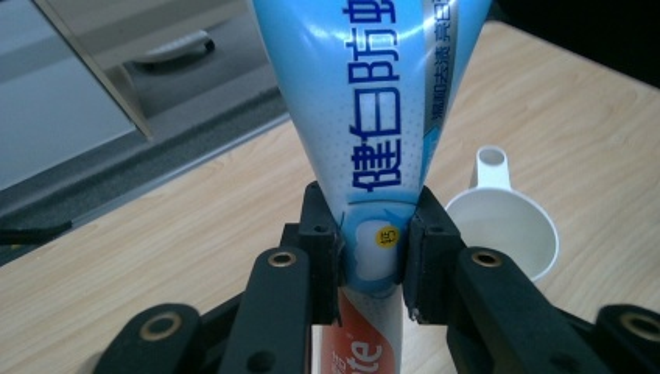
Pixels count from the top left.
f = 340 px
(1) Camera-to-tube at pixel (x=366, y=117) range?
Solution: 3.0 in
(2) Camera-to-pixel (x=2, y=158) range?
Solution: 49.5 in
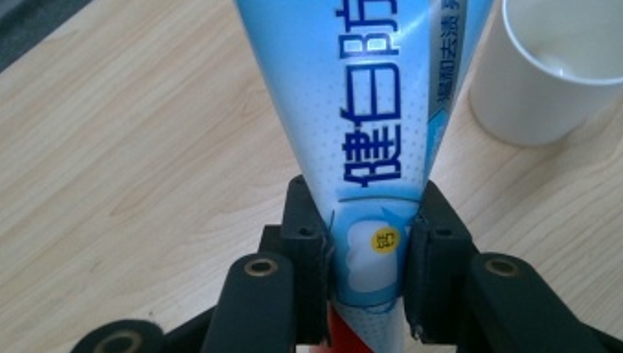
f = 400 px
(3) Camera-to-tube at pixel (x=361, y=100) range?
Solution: 3.0 in
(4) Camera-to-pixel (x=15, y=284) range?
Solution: 12.0 in
